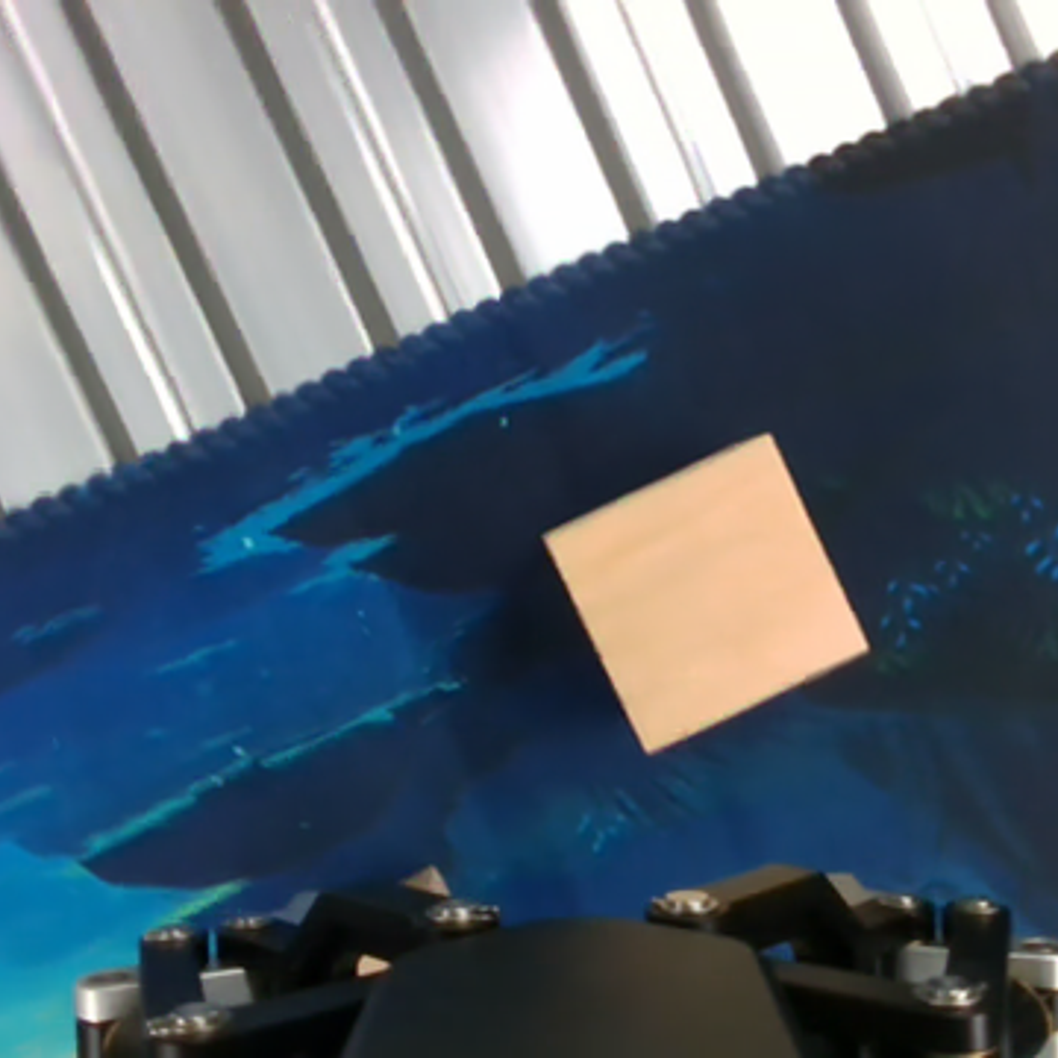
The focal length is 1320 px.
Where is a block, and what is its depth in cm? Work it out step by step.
Position in the image: (703, 586)
Edges: (593, 646), (817, 542)
Size in the image = sqrt((817 - 593)**2 + (646 - 542)**2) = 247 px
Actual size ~ 6.1 cm
Depth = focal length * actual size / size in the image = 1320 * 6.1 / 247 = 32.6 cm
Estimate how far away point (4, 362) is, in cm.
37.4
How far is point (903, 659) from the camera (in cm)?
38.8
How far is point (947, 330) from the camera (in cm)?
38.6
